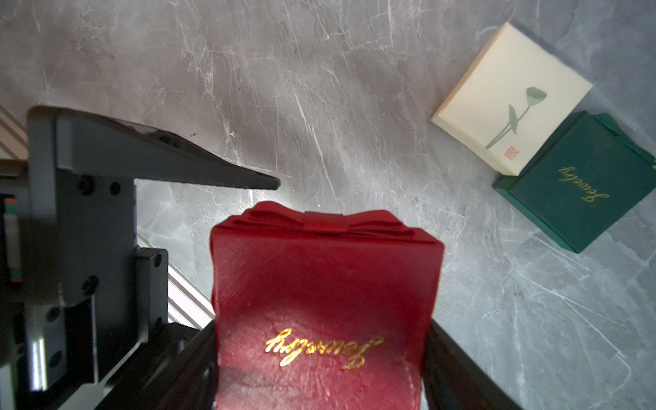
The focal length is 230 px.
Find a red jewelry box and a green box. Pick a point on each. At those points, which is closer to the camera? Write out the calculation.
Red jewelry box: pixel (324, 292), depth ≈ 8.2 cm
Green box: pixel (588, 175), depth ≈ 20.0 cm
Comparison: 8.2 < 20.0
Answer: red jewelry box
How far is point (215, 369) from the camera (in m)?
0.087
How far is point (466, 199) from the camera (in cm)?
25.2
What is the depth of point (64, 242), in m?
0.086
